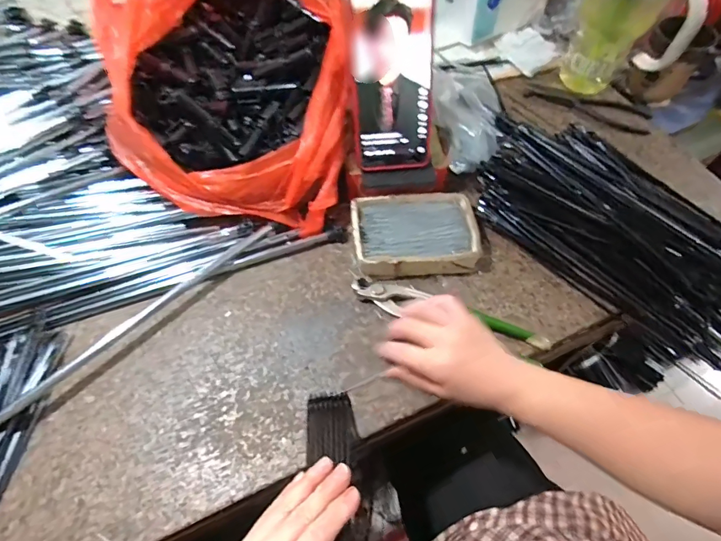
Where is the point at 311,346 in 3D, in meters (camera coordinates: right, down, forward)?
(-0.048, 0.076, 0.419)

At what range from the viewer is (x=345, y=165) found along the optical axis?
1.598ft

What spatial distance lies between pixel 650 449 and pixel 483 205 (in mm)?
295

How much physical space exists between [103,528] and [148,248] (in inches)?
10.57

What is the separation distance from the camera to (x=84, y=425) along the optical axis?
1.241 feet

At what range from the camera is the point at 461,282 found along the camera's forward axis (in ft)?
1.506

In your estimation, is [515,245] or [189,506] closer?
[189,506]

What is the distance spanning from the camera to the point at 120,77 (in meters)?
0.419

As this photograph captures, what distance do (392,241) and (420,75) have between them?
0.163m

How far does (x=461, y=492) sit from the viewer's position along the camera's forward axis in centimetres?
50.0

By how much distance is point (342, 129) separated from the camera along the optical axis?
450 millimetres

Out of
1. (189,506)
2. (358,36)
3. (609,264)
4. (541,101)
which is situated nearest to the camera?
(189,506)

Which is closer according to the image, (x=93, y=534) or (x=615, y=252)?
(x=93, y=534)

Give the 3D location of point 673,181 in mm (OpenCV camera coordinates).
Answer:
(414, -116, 562)

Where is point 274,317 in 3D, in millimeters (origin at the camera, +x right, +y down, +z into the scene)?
(-89, 50, 441)

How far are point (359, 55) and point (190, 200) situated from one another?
0.226 meters

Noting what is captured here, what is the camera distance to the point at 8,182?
0.467 meters

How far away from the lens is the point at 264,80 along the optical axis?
47.1 centimetres

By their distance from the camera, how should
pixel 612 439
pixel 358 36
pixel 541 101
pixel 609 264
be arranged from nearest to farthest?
pixel 612 439 < pixel 358 36 < pixel 609 264 < pixel 541 101

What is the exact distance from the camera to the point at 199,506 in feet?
1.140

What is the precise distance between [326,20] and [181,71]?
16.7 centimetres

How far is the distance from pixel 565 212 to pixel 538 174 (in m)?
0.052

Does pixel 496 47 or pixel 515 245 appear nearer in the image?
pixel 515 245
